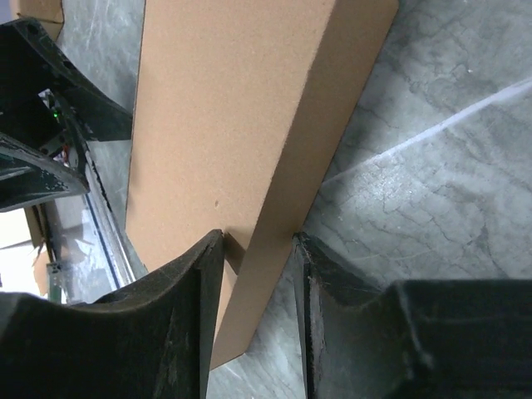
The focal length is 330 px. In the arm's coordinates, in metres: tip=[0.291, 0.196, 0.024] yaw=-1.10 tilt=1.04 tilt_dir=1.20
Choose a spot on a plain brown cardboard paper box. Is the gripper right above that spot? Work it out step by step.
Plain brown cardboard paper box: at (250, 87)
Where the gripper would land: (265, 234)
Error right in the image ≈ 0.010 m, ignoring height (the point only appears left of the landing spot because of the viewpoint)
Error up in the image ≈ 0.062 m
Image right, in the arm's axes = (cos(yaw), sin(yaw)) = (cos(-1.10), sin(-1.10)) = (0.454, -0.891)
Image up, in the arm's axes = (-sin(yaw), cos(yaw)) = (0.891, 0.454)
Move = error right * image right + error up * image up = 0.010 * (0.454, -0.891) + 0.062 * (0.891, 0.454) = (0.060, 0.019) m
New position = tip + move = (0.291, 0.196) + (0.060, 0.019) = (0.351, 0.215) m
Length of the move = sqrt(0.060^2 + 0.019^2) = 0.063 m
Lined up (within 0.02 m)? 0.063 >= 0.02, so no
